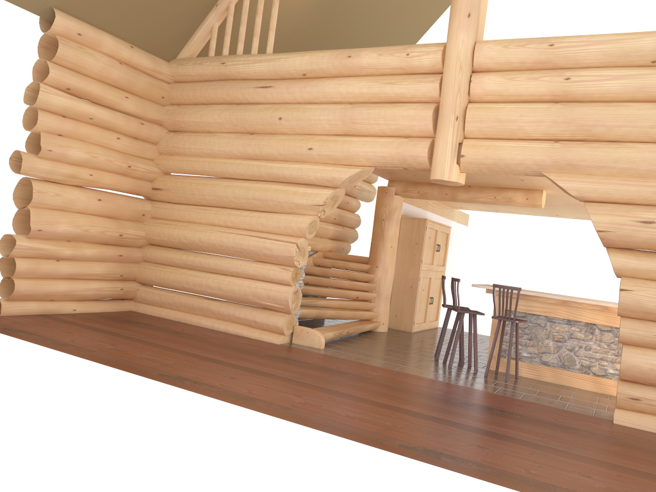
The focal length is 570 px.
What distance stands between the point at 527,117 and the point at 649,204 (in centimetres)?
173

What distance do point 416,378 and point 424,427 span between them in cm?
214

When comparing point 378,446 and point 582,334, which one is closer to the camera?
point 378,446

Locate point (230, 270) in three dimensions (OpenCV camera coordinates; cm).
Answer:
(-154, 38, 903)

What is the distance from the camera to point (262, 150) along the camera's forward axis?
29.1 ft

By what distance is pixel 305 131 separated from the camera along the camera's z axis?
8.65 m

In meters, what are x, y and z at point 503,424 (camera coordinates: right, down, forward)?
(1.75, 1.78, 5.65)

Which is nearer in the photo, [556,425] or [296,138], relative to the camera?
[556,425]

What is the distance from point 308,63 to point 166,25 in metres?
2.64

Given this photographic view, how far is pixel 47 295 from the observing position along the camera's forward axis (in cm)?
842

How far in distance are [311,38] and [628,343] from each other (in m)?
8.51

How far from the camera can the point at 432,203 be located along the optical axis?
13.9 meters

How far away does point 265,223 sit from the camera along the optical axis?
350 inches

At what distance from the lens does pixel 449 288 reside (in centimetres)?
1611

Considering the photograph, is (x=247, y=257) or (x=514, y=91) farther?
(x=247, y=257)

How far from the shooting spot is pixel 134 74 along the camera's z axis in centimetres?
924

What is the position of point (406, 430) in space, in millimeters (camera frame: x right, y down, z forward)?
(694, 1635, 5027)

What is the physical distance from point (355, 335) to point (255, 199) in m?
3.23

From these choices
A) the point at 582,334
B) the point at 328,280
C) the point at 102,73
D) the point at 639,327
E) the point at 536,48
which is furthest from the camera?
the point at 328,280

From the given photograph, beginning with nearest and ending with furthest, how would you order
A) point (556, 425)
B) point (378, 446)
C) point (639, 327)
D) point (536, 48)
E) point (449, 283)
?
point (378, 446), point (556, 425), point (639, 327), point (536, 48), point (449, 283)

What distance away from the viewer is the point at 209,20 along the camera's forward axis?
32.0 ft

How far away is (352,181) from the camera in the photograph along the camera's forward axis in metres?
8.32

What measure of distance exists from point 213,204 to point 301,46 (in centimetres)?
440
